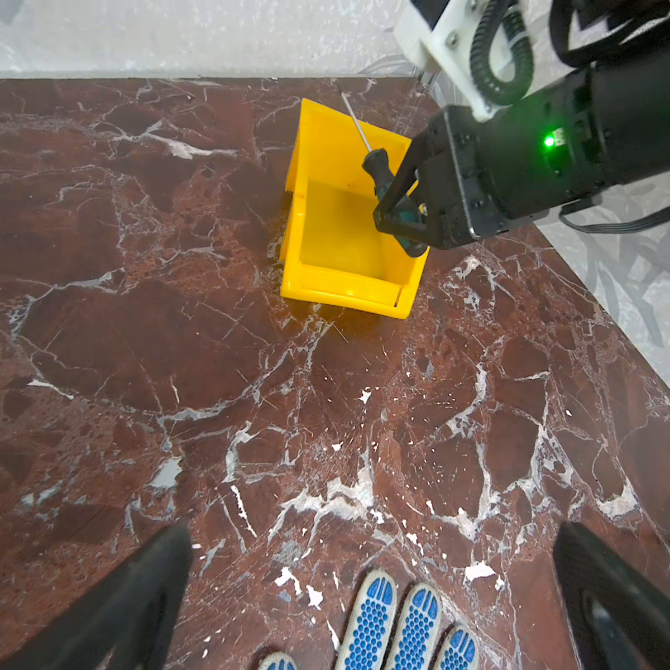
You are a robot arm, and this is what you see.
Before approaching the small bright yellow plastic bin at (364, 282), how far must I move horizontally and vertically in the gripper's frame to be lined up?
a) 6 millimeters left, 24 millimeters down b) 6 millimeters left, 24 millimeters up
a
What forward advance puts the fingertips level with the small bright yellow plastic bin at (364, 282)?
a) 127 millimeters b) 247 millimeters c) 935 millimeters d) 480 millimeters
b
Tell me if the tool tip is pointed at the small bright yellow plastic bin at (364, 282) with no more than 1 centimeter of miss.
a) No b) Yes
a
